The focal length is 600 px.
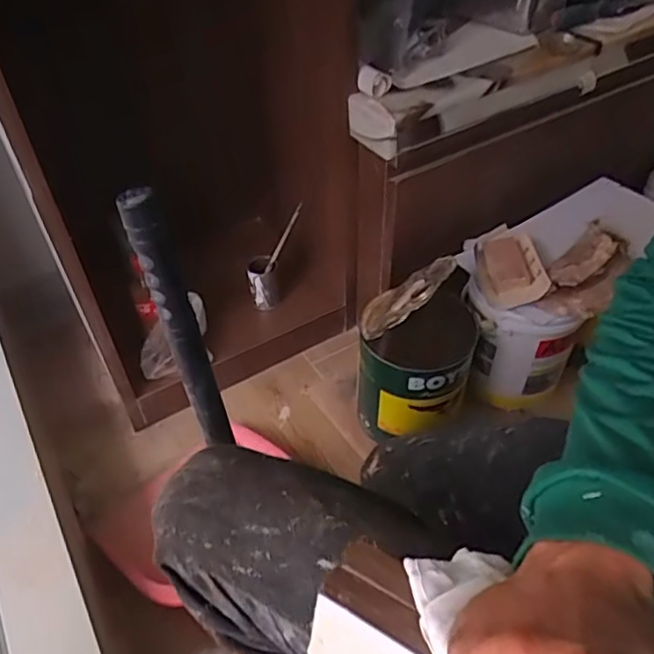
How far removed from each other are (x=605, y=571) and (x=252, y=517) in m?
0.237

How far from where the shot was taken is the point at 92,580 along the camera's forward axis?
2.491 ft

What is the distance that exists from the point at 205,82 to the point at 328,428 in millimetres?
563

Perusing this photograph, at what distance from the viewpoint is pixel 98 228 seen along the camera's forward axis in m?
1.053

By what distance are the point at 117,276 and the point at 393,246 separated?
42.8 cm

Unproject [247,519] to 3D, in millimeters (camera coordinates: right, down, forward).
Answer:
(-58, 140, 431)

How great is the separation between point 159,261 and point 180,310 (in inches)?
2.04

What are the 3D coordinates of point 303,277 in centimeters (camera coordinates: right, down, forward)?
(-4.4, -8.8, 108.4)

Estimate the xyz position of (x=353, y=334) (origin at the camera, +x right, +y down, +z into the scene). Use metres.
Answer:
(0.047, 0.015, 1.129)

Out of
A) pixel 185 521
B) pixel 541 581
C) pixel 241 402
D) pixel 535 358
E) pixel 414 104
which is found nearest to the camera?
pixel 541 581

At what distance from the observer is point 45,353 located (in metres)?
1.115

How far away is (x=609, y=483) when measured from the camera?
12.10 inches

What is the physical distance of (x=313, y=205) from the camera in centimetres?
102.6

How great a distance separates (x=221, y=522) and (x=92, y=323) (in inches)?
19.01

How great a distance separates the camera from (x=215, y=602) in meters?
0.442

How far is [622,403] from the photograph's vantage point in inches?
13.92

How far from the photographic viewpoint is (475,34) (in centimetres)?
94.8

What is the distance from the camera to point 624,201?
1060 millimetres

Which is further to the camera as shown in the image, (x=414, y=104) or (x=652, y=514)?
(x=414, y=104)

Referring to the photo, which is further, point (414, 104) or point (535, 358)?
point (535, 358)

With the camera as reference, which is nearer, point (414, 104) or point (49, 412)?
point (414, 104)

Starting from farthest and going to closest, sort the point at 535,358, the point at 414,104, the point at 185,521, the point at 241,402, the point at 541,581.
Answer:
the point at 241,402, the point at 535,358, the point at 414,104, the point at 185,521, the point at 541,581

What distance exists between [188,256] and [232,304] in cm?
11.4
